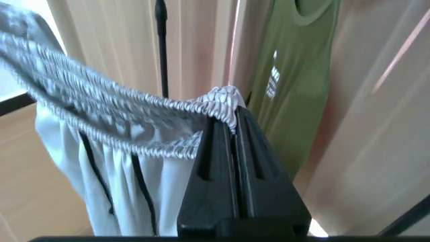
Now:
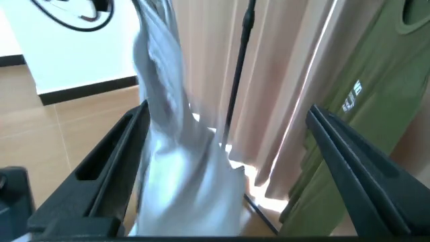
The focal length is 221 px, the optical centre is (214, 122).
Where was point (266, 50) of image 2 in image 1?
[188, 41]
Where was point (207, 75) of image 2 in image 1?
[137, 74]
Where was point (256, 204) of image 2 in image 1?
hidden
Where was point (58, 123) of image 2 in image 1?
out of view
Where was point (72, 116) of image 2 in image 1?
out of view
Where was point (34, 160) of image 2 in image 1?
out of view
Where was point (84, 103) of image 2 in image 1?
out of view
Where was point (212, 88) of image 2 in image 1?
[145, 86]
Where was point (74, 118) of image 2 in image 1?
out of view
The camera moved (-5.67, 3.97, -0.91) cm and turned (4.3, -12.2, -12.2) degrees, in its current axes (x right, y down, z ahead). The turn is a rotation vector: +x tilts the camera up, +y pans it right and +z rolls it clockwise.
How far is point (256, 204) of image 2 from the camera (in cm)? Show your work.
Same point in image 1: hidden, so can't triangulate
Estimated depth ≈ 102.7 cm
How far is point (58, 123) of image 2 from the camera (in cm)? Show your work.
Same point in image 1: out of view, so can't triangulate
Estimated depth ≈ 143.1 cm
